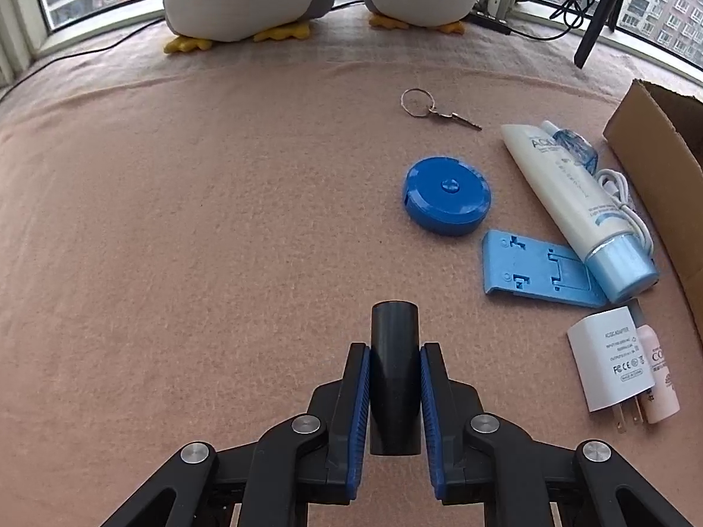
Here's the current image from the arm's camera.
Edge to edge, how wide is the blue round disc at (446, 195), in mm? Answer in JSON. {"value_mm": 48}
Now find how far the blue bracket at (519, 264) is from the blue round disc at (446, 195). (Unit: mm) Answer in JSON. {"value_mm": 53}
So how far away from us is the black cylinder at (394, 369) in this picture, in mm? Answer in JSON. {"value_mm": 110}
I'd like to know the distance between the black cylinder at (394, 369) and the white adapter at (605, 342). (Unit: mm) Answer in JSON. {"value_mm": 107}
